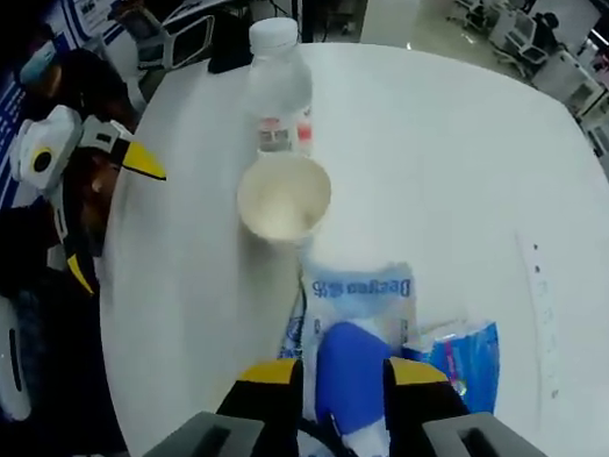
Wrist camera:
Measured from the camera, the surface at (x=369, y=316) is 20.5 centimeters away.
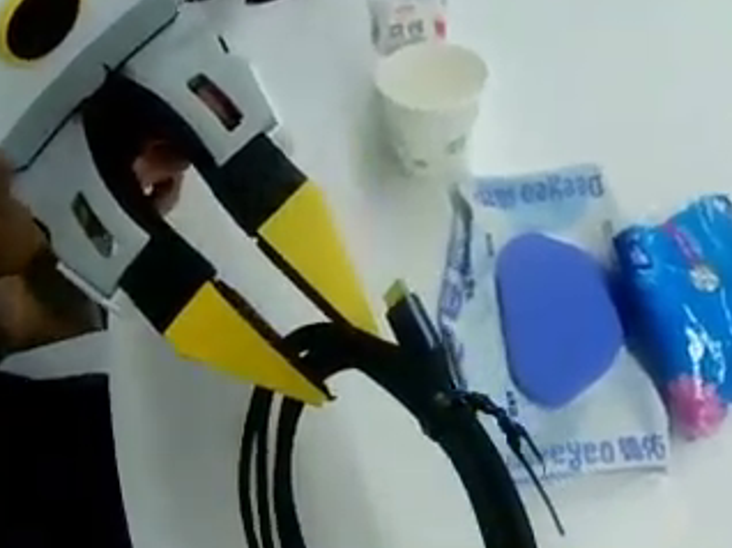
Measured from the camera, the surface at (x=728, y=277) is 21.8 centimeters away.
